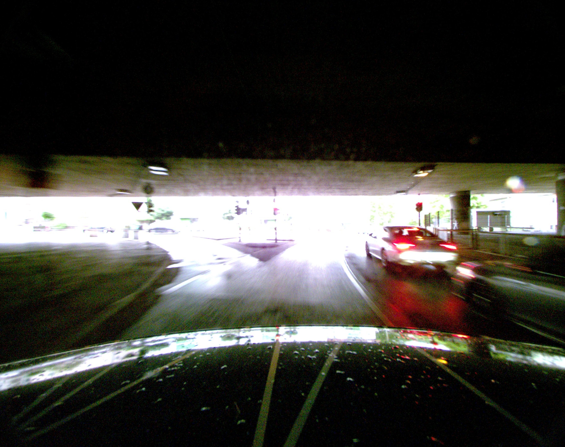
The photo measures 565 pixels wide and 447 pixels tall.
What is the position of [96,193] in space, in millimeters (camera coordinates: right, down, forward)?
(-14585, -2501, 15503)

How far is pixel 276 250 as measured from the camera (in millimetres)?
12342

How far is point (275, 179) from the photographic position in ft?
40.3

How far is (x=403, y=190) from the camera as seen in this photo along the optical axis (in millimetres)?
18470

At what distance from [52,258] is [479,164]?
21755 mm

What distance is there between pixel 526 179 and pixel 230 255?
22716mm

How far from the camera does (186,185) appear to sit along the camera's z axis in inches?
529

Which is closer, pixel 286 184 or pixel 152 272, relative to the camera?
pixel 152 272

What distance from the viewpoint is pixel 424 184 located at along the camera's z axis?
1593 cm

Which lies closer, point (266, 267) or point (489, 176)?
point (266, 267)

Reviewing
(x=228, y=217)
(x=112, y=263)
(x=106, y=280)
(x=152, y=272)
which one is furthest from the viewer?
(x=228, y=217)

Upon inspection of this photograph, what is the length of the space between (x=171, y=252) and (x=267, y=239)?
7.97 metres

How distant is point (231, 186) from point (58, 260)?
9287 mm

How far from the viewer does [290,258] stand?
911cm

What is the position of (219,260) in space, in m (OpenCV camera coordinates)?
(-2.94, 1.61, 9.10)

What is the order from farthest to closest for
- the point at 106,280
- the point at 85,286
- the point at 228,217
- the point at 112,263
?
the point at 228,217, the point at 112,263, the point at 106,280, the point at 85,286

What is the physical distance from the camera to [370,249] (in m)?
8.54

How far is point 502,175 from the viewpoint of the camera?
1333 cm

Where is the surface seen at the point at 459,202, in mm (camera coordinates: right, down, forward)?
(17622, -2337, 19907)

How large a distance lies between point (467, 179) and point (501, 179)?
3220mm

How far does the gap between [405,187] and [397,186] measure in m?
1.01

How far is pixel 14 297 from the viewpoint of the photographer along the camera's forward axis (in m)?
4.38

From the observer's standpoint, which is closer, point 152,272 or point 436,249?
point 436,249
